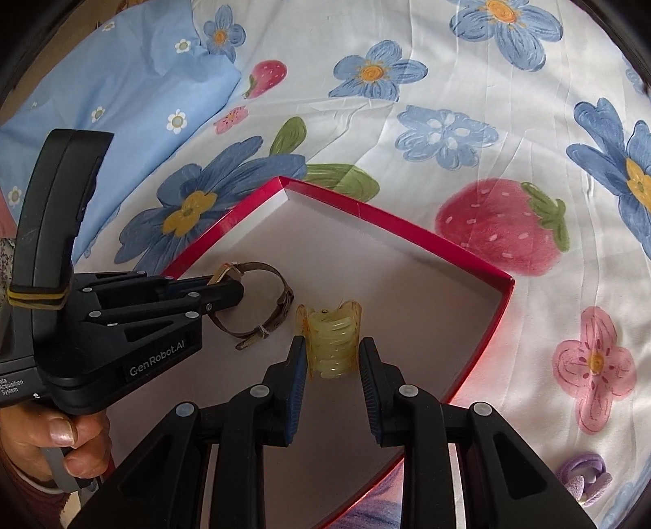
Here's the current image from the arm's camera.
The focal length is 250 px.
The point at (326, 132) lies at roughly 271 mm from the camera.
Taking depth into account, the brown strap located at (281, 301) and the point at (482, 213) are 168 mm apart.
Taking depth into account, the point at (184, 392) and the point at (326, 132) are 307 mm apart.
